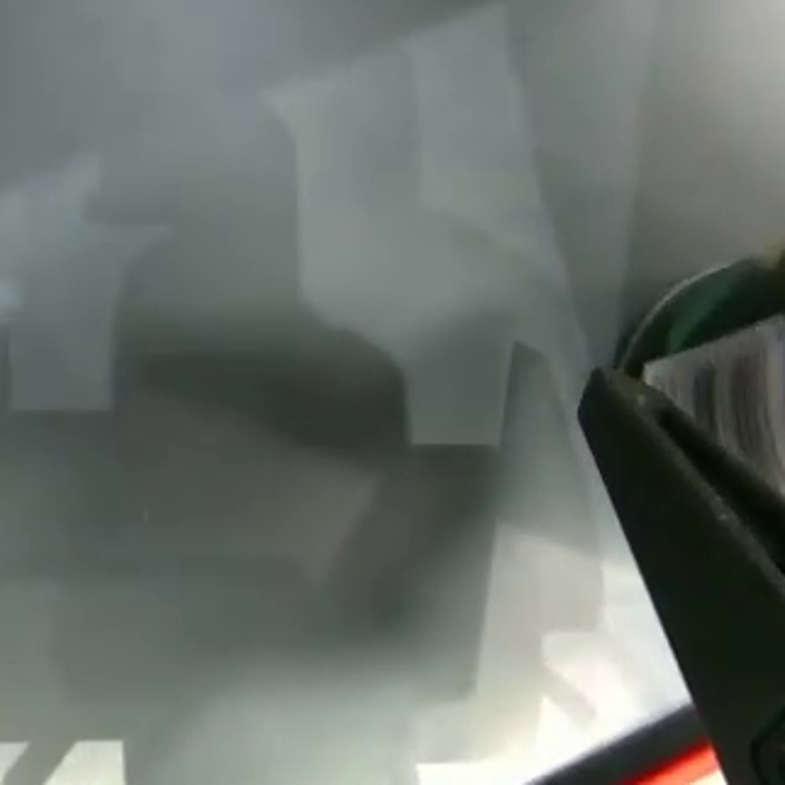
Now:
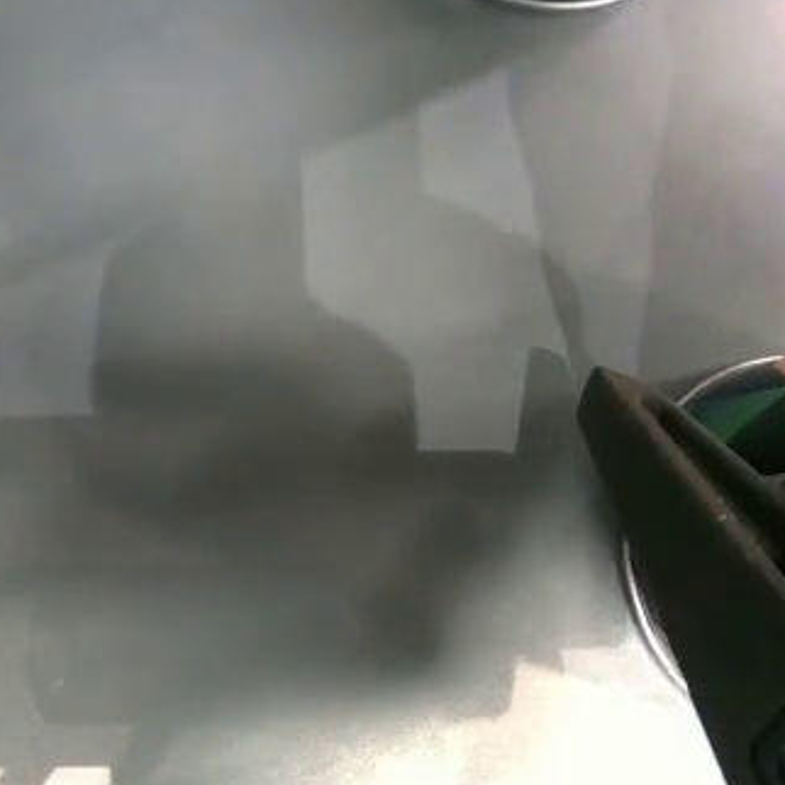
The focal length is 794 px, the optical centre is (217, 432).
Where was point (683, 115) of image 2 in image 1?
[667, 36]
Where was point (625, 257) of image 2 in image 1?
[613, 163]
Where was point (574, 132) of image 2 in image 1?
[565, 53]
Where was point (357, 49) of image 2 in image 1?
out of view
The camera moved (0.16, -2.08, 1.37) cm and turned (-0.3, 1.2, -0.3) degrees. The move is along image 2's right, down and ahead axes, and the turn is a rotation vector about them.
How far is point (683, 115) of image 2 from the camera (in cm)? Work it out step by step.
Same point in image 1: (667, 36)
Lens distortion: too large to triangulate
Depth by eye ≈ 13.7 cm
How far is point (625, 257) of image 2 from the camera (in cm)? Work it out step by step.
Same point in image 1: (613, 163)
Lens distortion: small
Corrected for the turn = (613, 163) rotated by (0.3, -1.2, 0.3) degrees = (595, 163)
Disparity in y = 163 - 257 = -94 px
Pixels from centre = 163 - 432 = -269 px
Depth = (focal length * move down - pixels from centre * move ahead) / disparity = (794 * (-2.08) - (-269) * 1.37) / (-94) = (-1651.52 - (-368.53)) / (-94) = -1282.99 / (-94) = 13.6 cm
